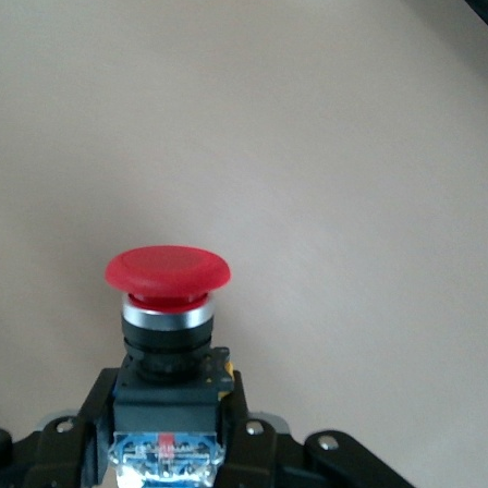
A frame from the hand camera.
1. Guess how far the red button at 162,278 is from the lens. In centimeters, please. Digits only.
12.3
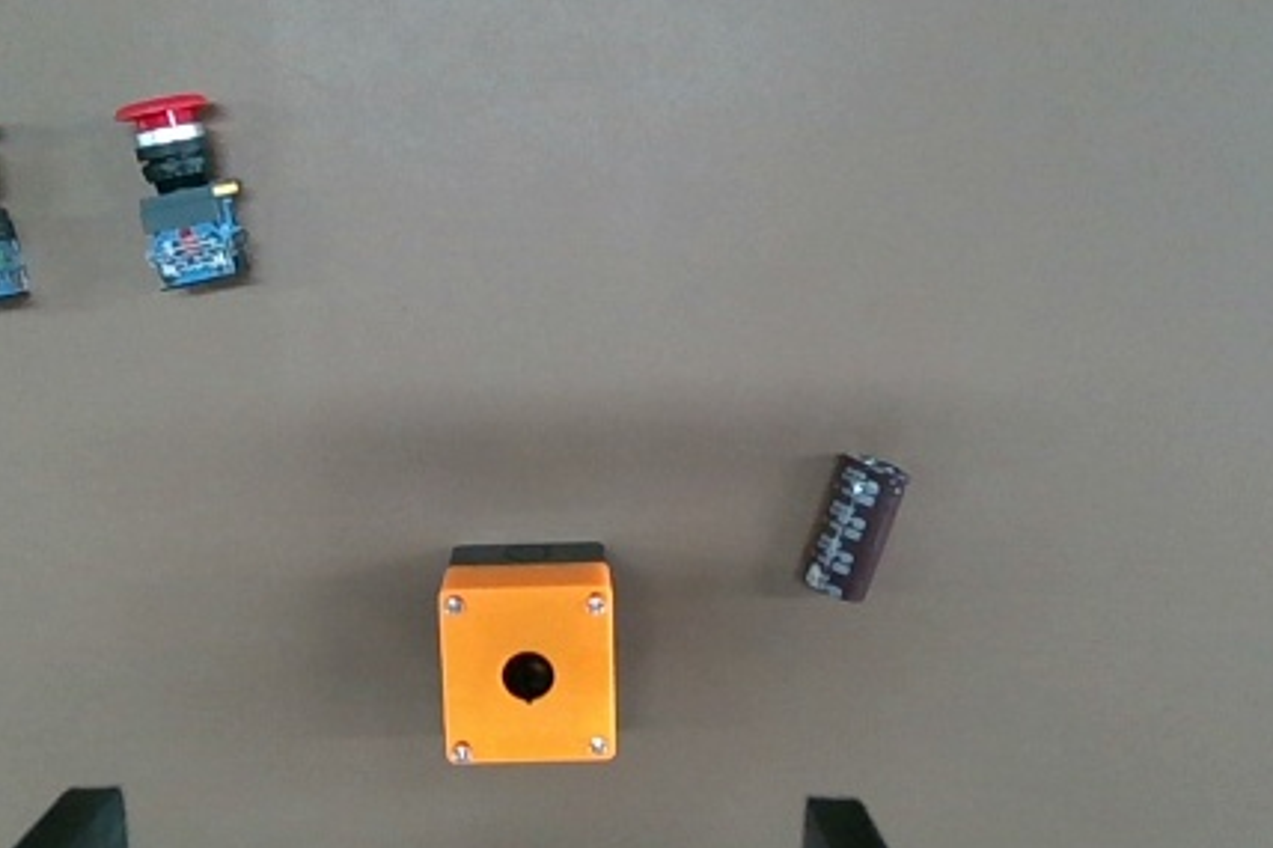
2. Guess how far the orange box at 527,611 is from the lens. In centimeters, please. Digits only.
48.1
